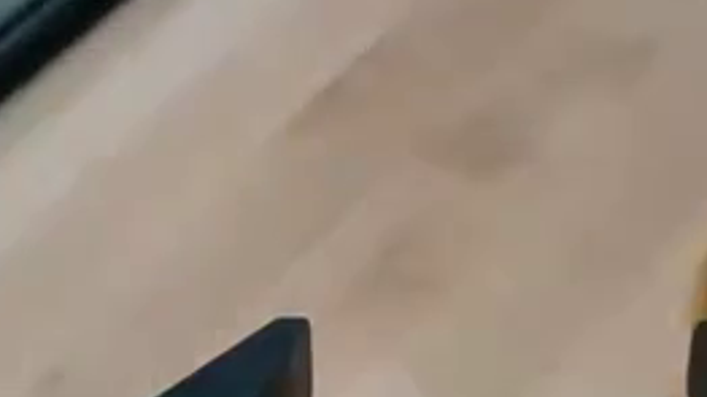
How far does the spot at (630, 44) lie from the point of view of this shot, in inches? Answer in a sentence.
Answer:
It's about 12 in away.
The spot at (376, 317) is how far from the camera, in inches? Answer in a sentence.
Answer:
That's 11 in.
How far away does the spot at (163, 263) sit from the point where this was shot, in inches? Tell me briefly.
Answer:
About 12 in.
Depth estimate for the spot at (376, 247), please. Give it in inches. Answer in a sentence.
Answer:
The camera is 12 in from the spot at (376, 247).
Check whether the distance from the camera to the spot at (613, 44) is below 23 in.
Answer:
yep
